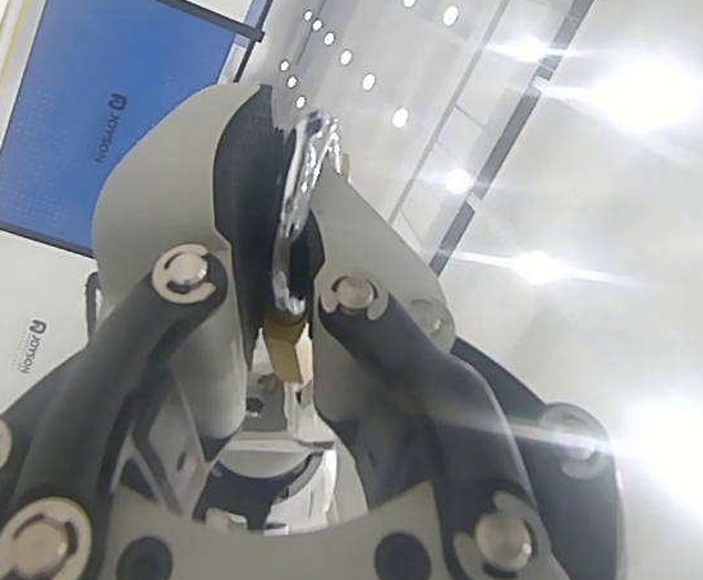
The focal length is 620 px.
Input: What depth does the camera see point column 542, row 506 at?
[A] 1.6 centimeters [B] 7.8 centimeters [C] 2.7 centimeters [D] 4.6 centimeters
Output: B
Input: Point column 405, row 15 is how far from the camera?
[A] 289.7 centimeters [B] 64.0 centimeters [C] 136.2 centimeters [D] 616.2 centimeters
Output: D
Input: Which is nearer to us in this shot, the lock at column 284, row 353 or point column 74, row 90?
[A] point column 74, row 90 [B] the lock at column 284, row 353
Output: B
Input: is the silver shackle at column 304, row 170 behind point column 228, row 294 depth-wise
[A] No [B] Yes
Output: B
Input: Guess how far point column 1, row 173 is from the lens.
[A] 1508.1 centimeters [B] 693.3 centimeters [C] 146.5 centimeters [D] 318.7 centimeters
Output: D
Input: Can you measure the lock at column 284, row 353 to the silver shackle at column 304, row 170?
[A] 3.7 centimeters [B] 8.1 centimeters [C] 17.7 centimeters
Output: A
